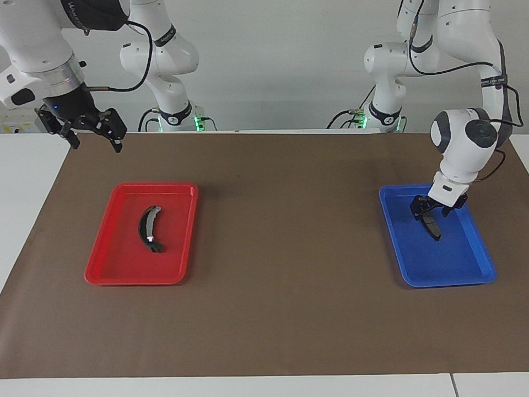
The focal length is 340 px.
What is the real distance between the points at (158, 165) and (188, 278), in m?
0.431
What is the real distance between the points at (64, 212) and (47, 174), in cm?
18.0
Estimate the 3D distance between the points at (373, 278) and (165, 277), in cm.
56.8
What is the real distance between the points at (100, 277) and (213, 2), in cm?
120.9
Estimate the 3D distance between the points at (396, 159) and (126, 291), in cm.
93.9
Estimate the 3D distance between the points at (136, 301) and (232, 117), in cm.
132.9
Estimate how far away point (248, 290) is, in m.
0.901
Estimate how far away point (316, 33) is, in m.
1.592
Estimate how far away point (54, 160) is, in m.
1.146
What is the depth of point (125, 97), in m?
1.829
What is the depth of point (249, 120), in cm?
200.7
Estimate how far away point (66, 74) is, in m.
0.542
